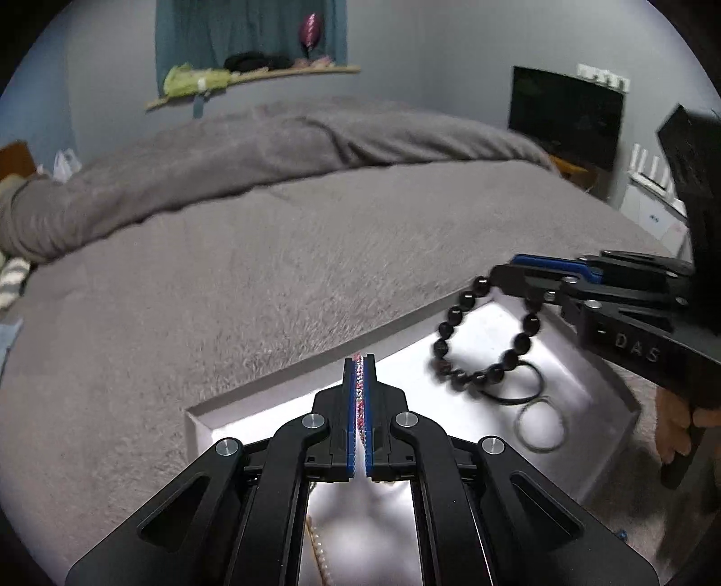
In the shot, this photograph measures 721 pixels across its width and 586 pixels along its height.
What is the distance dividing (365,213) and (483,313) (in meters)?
0.244

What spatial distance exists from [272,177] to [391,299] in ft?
1.336

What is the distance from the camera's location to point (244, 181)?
49.9 cm

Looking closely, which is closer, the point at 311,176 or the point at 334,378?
the point at 334,378

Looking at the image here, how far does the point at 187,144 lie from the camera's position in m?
0.598

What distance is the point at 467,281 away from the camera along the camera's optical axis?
11.30 inches

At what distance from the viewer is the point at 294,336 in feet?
0.788

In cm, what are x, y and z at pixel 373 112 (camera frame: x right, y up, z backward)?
(3.9, 54.6, -68.8)

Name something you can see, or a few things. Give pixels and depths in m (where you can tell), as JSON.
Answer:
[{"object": "grey bedspread", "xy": [225, 293], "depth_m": 0.286}, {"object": "thin pink braided cord bracelet", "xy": [359, 388]}, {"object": "silver ring", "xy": [541, 424]}, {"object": "black ring", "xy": [518, 392]}, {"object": "white tray", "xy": [629, 417]}, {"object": "TV", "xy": [568, 117]}]

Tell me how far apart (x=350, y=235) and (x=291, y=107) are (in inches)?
32.32

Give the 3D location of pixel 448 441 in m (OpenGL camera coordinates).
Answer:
(0.023, -0.037, -0.063)

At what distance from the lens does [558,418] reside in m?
0.161

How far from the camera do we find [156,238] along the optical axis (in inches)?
15.31

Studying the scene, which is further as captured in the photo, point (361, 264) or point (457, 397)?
point (361, 264)

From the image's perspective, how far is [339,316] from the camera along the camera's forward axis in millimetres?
257

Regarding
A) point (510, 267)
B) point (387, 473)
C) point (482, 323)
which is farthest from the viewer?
point (482, 323)

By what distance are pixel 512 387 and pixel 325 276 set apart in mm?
216

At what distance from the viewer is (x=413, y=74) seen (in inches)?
70.47
